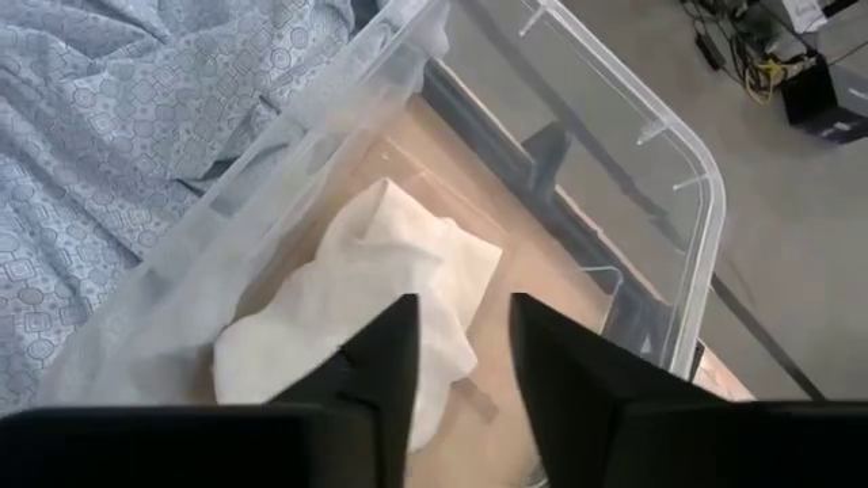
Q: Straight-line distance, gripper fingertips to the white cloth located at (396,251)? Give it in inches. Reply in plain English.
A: The distance separating the white cloth from the fingertips is 6.3in.
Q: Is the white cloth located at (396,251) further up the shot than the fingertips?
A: Yes.
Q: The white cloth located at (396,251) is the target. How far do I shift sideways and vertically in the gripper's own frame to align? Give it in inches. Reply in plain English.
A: To center the white cloth located at (396,251) on the tool axis, the gripper moves 1.3in left and 1.7in down.
